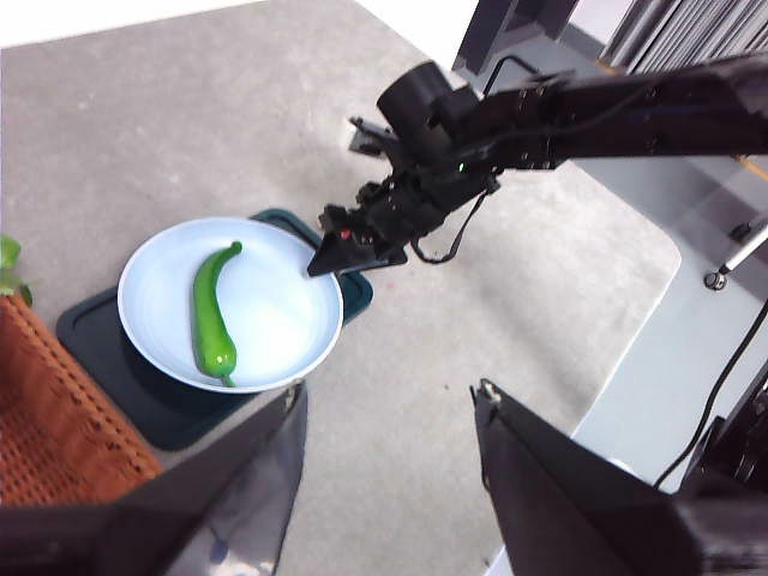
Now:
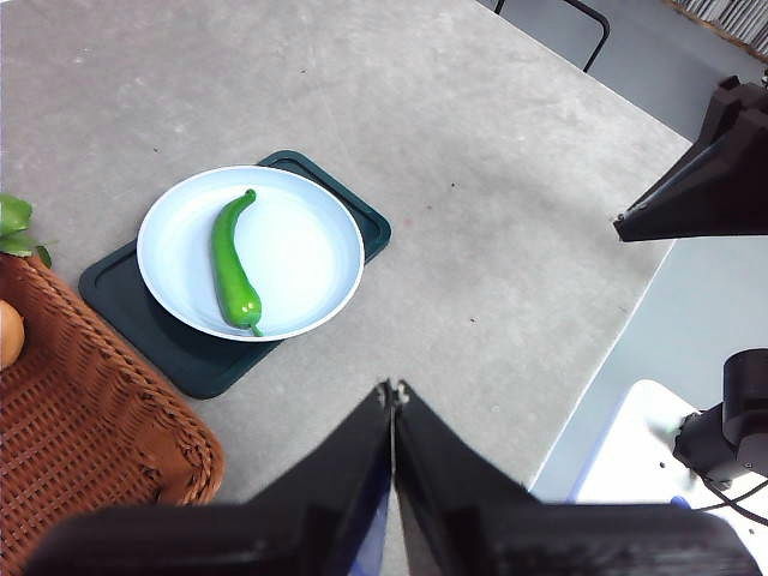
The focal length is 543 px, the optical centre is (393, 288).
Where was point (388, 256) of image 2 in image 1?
[368, 317]
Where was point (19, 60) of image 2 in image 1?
[24, 100]
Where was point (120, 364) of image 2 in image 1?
[90, 410]
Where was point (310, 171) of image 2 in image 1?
[299, 229]
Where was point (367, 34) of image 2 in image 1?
[364, 105]
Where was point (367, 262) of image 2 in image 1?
[347, 322]
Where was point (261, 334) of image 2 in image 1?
[233, 385]
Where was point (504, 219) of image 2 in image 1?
[482, 289]
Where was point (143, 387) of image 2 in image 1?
[111, 435]
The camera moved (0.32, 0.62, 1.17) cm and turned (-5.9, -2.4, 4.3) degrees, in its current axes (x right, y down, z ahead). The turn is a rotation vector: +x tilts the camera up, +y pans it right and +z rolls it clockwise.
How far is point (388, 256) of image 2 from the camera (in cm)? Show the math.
Same point in image 1: (368, 317)
Lens distortion: small
With the camera's turn undone = (368, 317) rotated by (5.9, 2.4, -4.3) degrees = (391, 262)
Parallax in y = 262 - 256 = 6 px, too small to triangulate
Estimated depth ~ 57.4 cm
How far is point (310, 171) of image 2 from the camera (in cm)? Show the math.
Same point in image 1: (299, 229)
Lens distortion: small
With the camera's turn undone = (299, 229) rotated by (5.9, 2.4, -4.3) degrees = (315, 179)
Parallax in y = 179 - 171 = 8 px, too small to triangulate
Estimated depth ~ 60.5 cm
